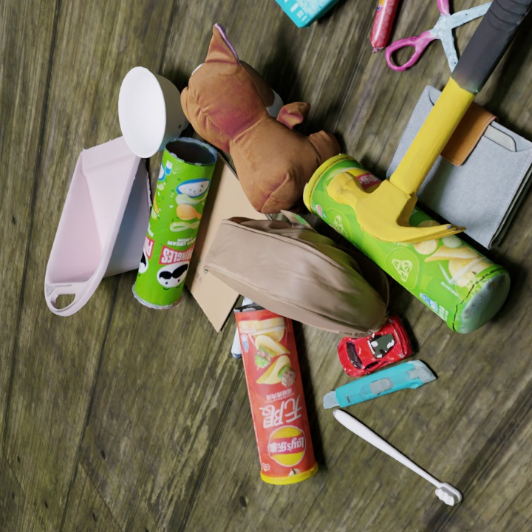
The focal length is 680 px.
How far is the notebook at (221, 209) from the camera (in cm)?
92.3
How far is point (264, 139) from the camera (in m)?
0.683
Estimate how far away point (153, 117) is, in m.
0.890
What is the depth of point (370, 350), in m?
0.716
